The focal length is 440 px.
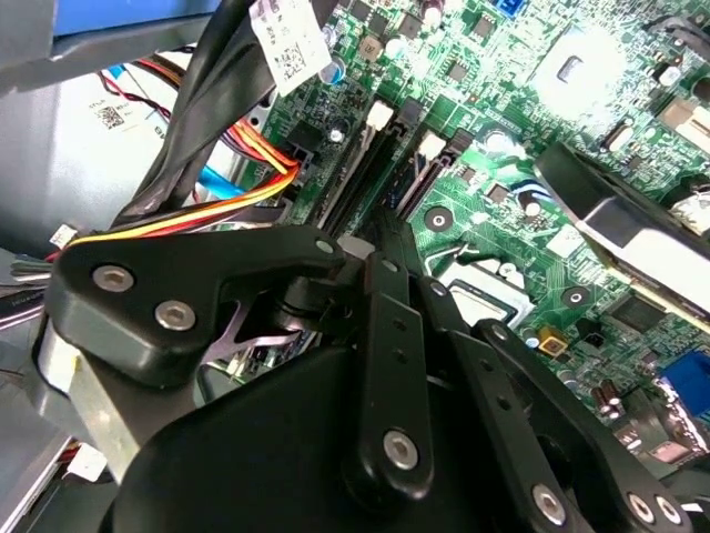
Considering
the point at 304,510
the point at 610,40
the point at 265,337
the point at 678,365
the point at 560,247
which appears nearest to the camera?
the point at 304,510

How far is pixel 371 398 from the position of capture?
7.1 cm

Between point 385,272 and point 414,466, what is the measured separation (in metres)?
0.063

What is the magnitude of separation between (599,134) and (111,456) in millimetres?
176

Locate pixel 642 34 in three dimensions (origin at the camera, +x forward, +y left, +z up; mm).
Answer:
(142, -94, 74)

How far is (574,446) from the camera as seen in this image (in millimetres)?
96

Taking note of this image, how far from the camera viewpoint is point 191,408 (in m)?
0.073

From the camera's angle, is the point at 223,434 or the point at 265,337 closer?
the point at 223,434

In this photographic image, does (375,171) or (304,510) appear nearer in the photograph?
(304,510)

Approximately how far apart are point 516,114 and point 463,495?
13.4 cm

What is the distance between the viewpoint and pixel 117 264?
0.077 m

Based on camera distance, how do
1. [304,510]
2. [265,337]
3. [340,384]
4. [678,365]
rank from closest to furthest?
1. [304,510]
2. [340,384]
3. [265,337]
4. [678,365]

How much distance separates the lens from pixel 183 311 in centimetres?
7.5

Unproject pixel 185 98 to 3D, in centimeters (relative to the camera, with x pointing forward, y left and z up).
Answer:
(10.8, 4.2, 4.1)

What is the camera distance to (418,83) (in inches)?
6.12

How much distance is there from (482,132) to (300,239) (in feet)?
0.293

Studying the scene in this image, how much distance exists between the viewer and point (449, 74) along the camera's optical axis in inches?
6.02

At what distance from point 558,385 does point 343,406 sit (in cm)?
6.4

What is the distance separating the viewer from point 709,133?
14.5 centimetres

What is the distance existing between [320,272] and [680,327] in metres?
0.188

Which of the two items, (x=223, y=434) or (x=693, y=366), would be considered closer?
(x=223, y=434)

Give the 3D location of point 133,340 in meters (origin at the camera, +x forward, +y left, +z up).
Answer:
(0.067, 0.034, -0.012)

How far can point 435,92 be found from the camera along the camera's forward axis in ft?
0.515
